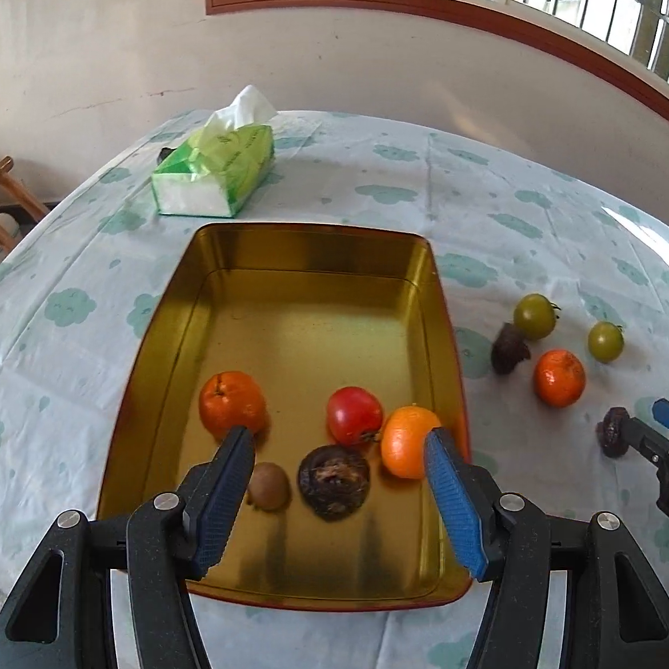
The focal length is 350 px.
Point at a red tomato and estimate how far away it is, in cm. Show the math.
Location: (353, 411)
Endpoints: (355, 387), (355, 444)
Size in pixels = 444 − 387 = 57 px
True size ≈ 3.2 cm
Distance from the camera = focal length × true size ÷ size in pixels = 350 × 3.2 ÷ 57 = 19.6 cm
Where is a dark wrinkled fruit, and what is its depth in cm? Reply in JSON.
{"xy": [334, 476], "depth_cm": 16.7}
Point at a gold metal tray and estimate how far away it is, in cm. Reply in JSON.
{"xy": [315, 311], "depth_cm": 26.2}
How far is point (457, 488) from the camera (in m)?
0.084
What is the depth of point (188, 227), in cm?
31.8
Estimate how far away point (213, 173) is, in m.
0.292
